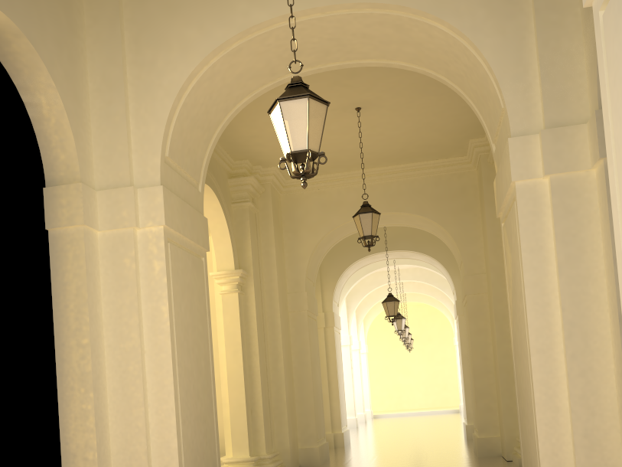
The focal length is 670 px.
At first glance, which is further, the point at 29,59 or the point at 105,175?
the point at 105,175

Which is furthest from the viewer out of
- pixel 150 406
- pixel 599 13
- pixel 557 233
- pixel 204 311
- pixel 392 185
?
pixel 392 185

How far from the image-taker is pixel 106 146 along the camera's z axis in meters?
7.43

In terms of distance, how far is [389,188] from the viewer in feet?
51.5

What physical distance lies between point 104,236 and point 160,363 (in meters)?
1.47

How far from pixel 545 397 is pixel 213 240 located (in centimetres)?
865

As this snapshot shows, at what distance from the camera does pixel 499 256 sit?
13.9 m

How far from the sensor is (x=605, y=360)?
6088 mm

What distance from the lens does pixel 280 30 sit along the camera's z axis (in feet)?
25.4

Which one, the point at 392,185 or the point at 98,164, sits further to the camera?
the point at 392,185

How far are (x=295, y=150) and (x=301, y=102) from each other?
1.14 ft

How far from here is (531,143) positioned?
671 centimetres

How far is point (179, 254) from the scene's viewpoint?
24.9 ft

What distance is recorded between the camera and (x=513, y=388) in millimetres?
13301

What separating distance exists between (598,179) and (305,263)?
9742 mm

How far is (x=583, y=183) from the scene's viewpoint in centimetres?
648

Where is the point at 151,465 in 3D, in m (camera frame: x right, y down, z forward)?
(-1.68, 2.39, 6.68)

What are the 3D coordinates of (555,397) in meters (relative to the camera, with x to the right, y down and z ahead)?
(2.30, 1.53, 6.18)

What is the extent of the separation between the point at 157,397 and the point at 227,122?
3702 millimetres

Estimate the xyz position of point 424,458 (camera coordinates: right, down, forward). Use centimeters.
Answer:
(256, 501, 1445)

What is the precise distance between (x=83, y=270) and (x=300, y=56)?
11.7 feet

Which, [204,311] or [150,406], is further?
[204,311]

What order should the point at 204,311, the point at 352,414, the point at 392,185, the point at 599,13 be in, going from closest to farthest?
the point at 599,13
the point at 204,311
the point at 392,185
the point at 352,414
